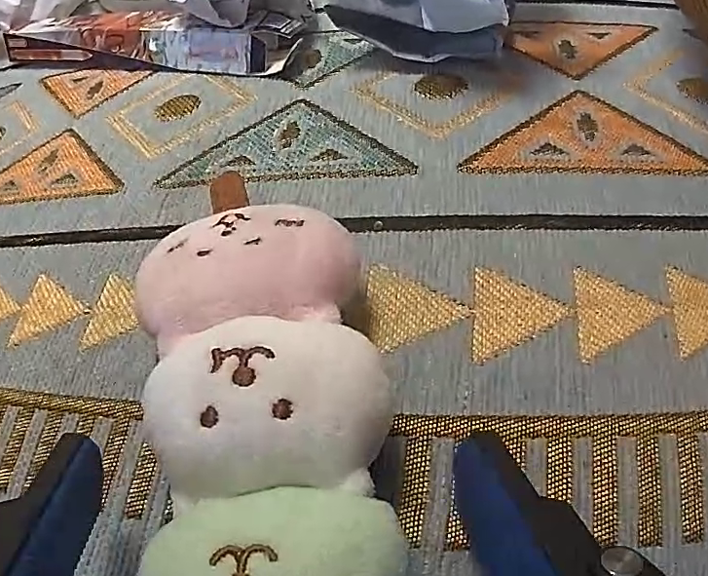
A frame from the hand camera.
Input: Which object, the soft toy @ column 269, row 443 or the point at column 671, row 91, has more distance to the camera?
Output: The point at column 671, row 91.
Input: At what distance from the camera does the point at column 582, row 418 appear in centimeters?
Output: Approximately 12.9 cm.
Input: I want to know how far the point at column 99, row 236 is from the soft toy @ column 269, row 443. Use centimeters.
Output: Approximately 11.5 cm.
